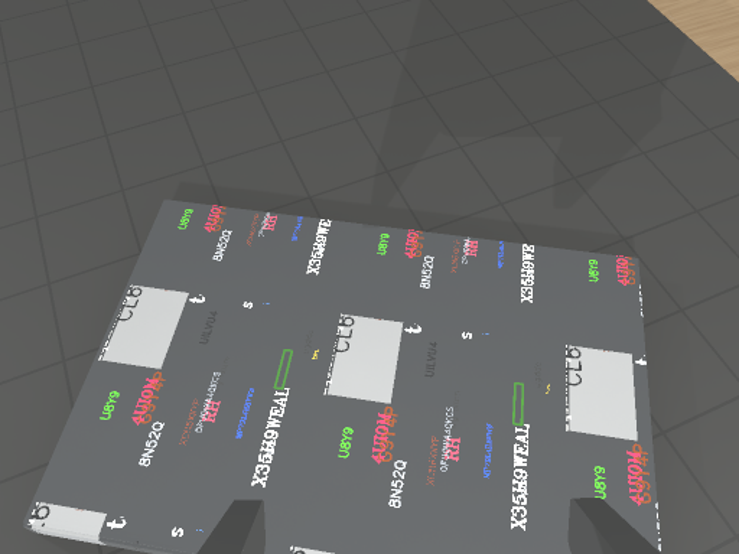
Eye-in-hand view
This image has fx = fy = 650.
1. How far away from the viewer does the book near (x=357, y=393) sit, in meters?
The distance from the camera to the book near (x=357, y=393) is 0.239 meters.
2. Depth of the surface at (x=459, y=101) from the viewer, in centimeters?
The surface at (x=459, y=101) is at a depth of 33.8 centimeters.
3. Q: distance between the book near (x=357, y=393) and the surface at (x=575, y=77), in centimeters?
Between the book near (x=357, y=393) and the surface at (x=575, y=77), the distance is 21.8 centimeters.
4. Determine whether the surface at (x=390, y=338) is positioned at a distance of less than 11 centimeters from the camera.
no
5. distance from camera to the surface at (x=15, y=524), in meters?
Seen from the camera, the surface at (x=15, y=524) lies at a depth of 0.224 meters.
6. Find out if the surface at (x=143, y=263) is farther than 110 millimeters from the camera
yes
